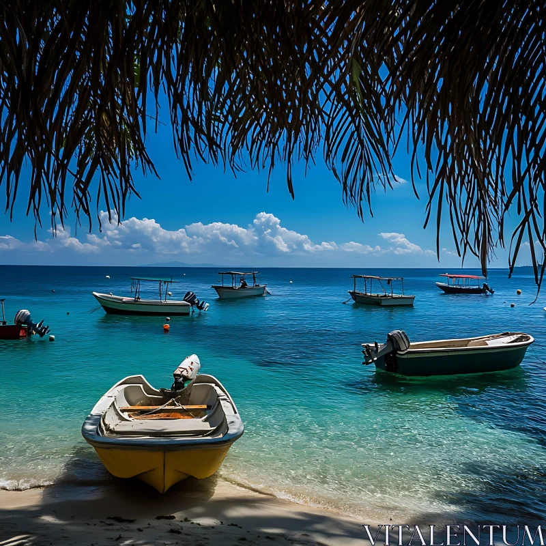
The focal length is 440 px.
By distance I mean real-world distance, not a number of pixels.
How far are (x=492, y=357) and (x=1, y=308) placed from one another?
42310 millimetres

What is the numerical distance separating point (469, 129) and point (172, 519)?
5.93m

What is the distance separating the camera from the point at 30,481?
740 cm

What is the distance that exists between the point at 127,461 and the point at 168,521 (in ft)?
3.54

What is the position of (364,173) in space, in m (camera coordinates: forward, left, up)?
(2.59, -0.54, 0.59)

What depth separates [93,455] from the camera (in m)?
8.52

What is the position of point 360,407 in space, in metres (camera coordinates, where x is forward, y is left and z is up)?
(12.25, -2.44, -3.76)

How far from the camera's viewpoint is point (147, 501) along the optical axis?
6398mm

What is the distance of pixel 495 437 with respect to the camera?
32.8ft

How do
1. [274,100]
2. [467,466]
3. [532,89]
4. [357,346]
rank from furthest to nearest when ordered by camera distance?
[357,346], [467,466], [274,100], [532,89]

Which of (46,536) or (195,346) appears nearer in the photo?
(46,536)

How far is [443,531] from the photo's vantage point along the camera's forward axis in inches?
241

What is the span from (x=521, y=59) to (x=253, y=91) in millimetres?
1407

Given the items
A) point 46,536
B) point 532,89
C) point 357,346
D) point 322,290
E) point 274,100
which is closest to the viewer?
point 532,89

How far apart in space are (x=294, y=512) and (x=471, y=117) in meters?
6.10

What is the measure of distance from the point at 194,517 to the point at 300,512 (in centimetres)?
158

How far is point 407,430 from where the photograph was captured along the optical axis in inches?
411

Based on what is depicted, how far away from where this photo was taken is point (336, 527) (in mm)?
5965

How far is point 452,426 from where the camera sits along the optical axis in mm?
10625

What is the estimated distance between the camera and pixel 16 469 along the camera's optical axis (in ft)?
25.8

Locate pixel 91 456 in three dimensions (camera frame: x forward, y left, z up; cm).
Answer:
(845, 351, -356)

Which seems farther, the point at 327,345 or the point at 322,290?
the point at 322,290
